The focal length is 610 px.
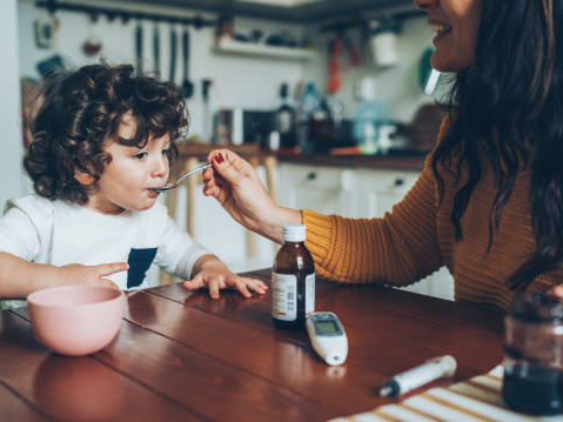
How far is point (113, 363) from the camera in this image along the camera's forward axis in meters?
0.74

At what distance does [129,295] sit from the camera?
1084 mm

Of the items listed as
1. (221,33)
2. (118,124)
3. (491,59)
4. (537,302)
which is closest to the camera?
(537,302)

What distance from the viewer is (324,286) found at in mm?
1146

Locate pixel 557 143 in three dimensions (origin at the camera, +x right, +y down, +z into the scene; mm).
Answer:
(411, -100, 898)

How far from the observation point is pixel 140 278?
1480 millimetres

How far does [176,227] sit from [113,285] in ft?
1.82

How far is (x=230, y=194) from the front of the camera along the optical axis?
4.26 feet

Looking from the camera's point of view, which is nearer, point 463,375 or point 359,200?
point 463,375

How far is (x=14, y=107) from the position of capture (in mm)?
2442

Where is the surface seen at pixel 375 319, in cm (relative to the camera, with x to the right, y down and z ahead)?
(14, 17, 93)

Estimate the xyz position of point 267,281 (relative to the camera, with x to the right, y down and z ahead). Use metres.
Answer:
(-0.03, 0.14, 1.20)

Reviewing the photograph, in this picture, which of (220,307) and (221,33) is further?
(221,33)

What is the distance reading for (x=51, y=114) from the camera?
4.61 ft

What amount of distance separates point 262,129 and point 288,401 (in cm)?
323

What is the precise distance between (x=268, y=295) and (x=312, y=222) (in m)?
0.20

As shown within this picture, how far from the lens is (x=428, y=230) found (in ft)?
4.08

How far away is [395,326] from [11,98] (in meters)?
2.07

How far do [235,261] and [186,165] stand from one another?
2.20 feet

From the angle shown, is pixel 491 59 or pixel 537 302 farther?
pixel 491 59

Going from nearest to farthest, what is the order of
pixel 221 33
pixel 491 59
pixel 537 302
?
pixel 537 302 < pixel 491 59 < pixel 221 33

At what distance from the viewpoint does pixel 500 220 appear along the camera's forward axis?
1.03 metres

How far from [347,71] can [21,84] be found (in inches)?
74.9
